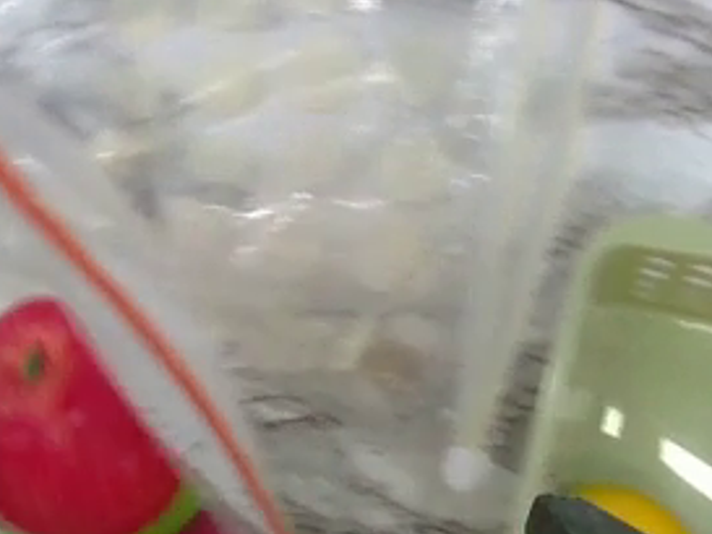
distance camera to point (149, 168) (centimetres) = 44.8
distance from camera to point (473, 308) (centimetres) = 40.9
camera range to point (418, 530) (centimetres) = 39.7
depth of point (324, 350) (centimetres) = 41.8
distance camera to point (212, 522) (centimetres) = 32.8
